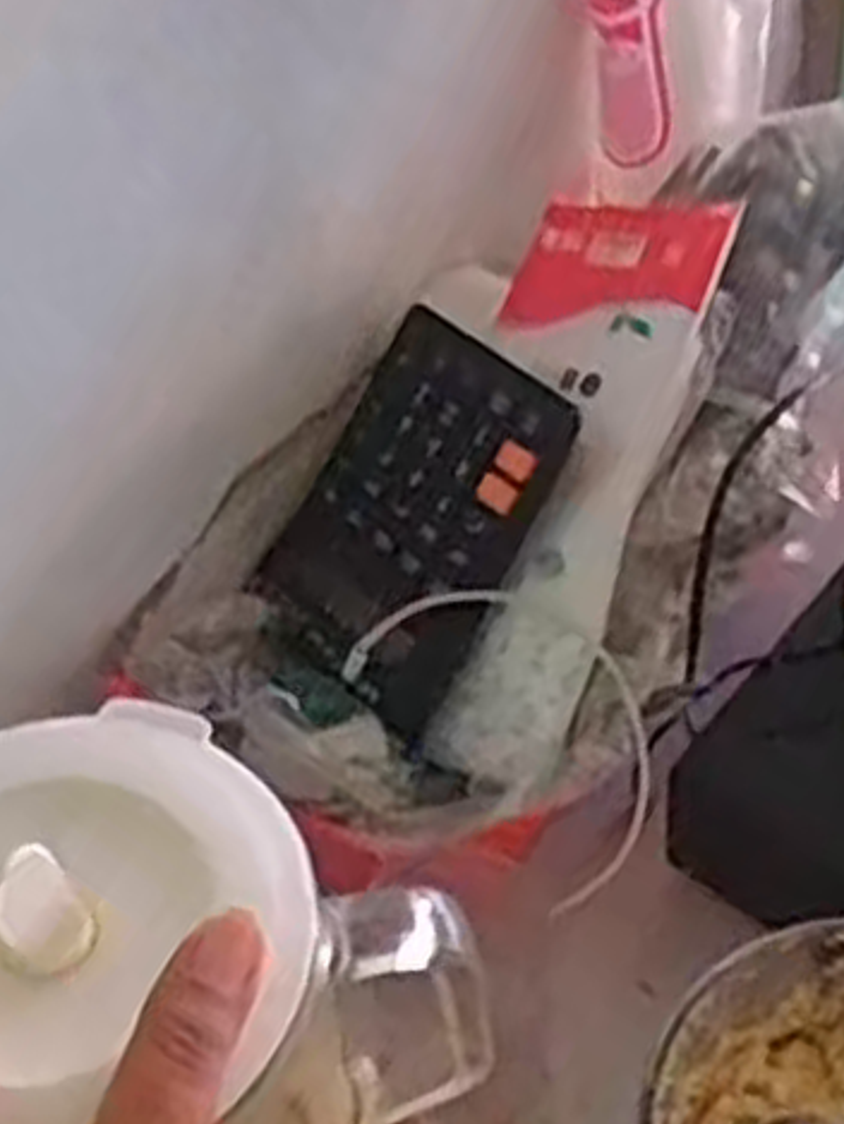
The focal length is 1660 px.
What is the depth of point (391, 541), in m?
0.726
